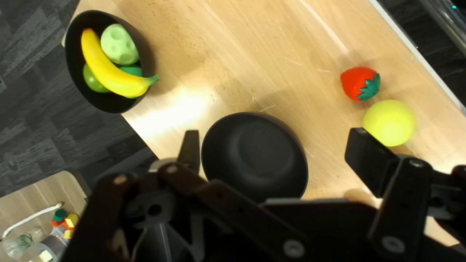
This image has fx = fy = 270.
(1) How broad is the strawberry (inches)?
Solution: about 1.7 inches
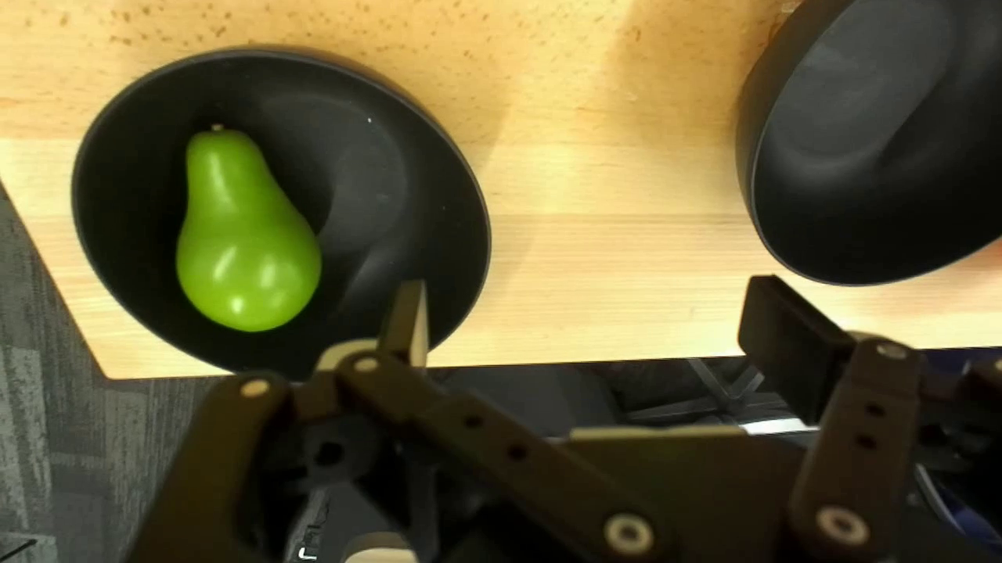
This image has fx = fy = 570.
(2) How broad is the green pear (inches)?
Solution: about 2.4 inches
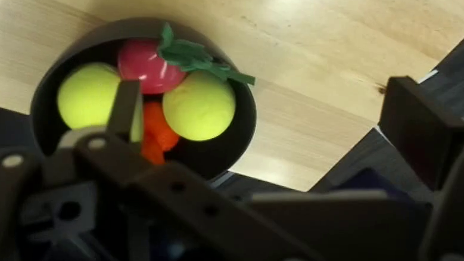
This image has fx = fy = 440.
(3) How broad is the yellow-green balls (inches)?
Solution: about 2.5 inches
